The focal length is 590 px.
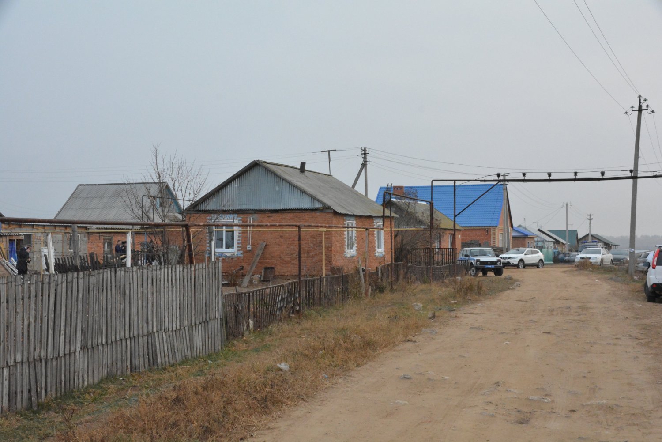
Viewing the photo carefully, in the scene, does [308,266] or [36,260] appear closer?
[36,260]

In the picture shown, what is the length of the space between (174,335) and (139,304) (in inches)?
41.5

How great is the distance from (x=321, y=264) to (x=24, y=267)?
43.7 ft

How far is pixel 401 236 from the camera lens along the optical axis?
33219 mm

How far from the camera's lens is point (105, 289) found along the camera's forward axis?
8492mm

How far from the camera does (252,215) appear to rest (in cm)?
2666

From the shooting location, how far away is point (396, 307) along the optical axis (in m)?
16.5

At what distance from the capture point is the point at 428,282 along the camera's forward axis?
24.9 meters

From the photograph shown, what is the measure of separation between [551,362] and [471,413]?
3.48m

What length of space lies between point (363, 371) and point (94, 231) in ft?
28.5

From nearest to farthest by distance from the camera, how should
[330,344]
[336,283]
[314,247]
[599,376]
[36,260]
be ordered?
[599,376], [330,344], [336,283], [36,260], [314,247]

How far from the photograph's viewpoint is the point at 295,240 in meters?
25.5

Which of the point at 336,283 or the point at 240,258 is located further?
the point at 240,258

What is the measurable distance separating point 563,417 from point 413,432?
1.79 meters

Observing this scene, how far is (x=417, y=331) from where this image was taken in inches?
500

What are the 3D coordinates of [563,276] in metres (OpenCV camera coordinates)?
(12.82, 3.06, 32.47)

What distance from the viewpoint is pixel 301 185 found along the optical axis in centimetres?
2642

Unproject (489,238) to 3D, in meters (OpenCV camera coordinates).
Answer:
(14.78, 1.64, 54.94)

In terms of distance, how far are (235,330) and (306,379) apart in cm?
404

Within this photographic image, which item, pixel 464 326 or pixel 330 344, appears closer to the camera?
pixel 330 344

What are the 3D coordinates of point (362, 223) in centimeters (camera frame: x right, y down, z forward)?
(154, 11, 2914)

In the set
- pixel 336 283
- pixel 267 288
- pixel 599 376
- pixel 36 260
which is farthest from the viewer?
pixel 36 260

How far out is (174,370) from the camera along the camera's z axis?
9.35m
